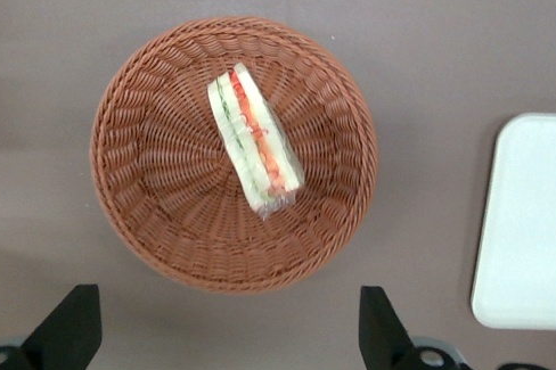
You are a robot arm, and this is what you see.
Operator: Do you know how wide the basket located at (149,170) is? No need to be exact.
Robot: 0.29 m.
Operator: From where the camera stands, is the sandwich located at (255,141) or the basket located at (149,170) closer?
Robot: The sandwich.
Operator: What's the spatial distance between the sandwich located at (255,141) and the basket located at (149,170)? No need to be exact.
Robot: 0.16 m.
